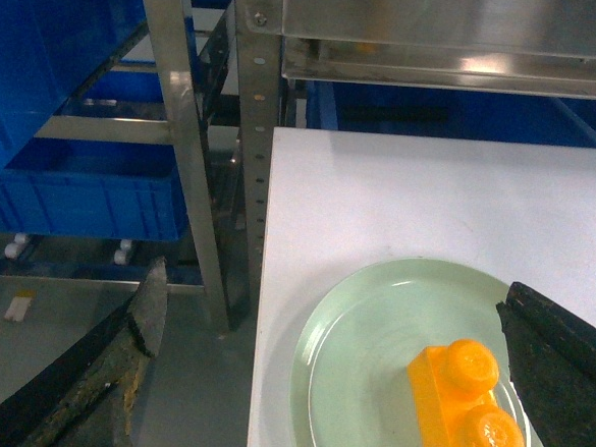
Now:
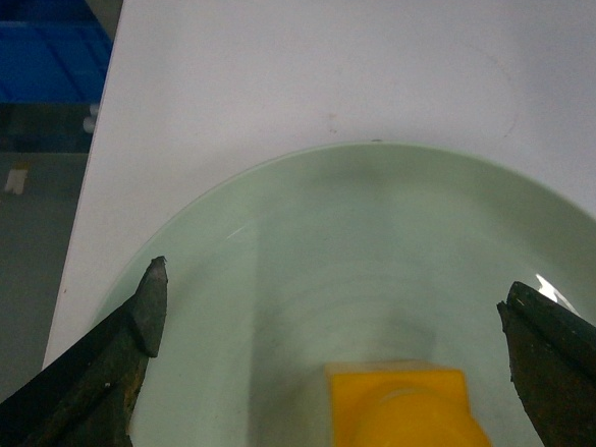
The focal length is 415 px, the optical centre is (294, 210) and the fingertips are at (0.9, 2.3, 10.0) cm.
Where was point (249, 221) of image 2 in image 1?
[360, 297]
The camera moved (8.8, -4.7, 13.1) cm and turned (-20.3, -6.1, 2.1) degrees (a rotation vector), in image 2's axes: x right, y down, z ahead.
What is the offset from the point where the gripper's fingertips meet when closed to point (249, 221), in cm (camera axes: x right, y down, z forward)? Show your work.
In image 1: (360, 297)
Lens distortion: small
With the camera's turn undone = (360, 297) rotated by (20.3, 6.1, -2.1) degrees = (406, 145)
Disparity in x = 406 - 249 = 157 px
Pixels from centre = 406 - 294 = 112 px
Depth = (focal length * move right - pixels from centre * move ahead) / disparity = (415 * 8.8 - 112 * 13.1) / 157 = (3652 - 1467.2) / 157 = 2184.8 / 157 = 13.9 cm
Right of the camera = (x - centre x) * depth / focal length = (249 - 294) * 13.9 / 415 = -1.5 cm
Down from the camera = (y - centre y) * depth / focal length = (221 - 210) * 13.9 / 415 = 0.4 cm
From the fingertips = (right, down, depth) - fingertips = (-1.5, 0.4, 13.9) - (0.9, 2.3, 10.0) = (-2.4, -1.9, 3.9) cm
Between the fingers? no
